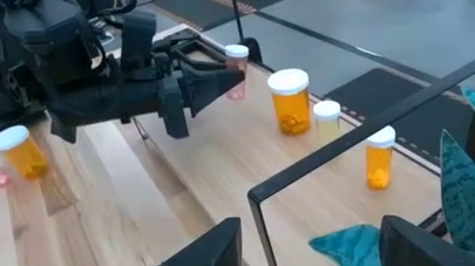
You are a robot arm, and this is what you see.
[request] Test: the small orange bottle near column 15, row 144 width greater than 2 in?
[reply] No
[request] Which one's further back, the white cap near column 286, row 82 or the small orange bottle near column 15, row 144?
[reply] The small orange bottle
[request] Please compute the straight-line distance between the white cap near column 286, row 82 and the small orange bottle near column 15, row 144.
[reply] Approx. 37.8 cm
